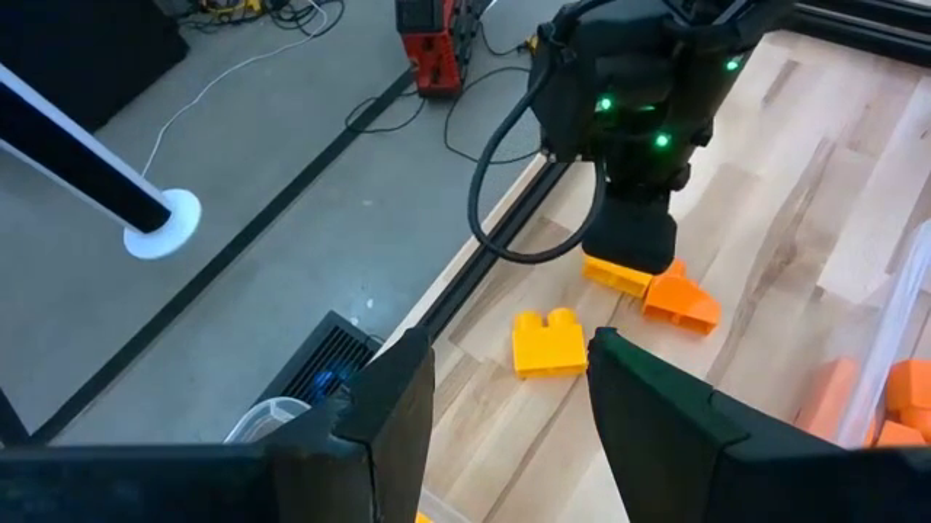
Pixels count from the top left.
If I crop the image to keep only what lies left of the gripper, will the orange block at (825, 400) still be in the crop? No
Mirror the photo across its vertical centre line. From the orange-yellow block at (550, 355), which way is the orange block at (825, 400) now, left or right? Left
